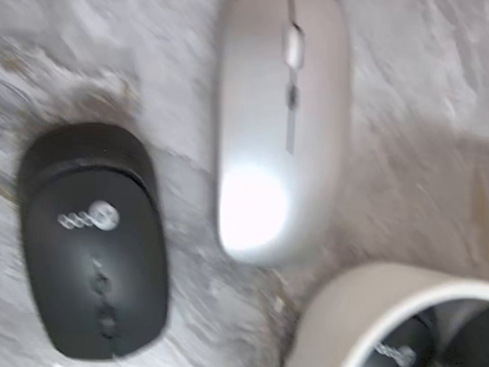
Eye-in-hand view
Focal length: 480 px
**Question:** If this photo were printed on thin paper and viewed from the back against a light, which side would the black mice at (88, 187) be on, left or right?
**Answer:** Right

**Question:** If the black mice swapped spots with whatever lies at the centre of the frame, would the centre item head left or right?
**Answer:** Left

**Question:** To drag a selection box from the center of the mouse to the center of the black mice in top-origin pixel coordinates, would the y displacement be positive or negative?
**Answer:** Positive

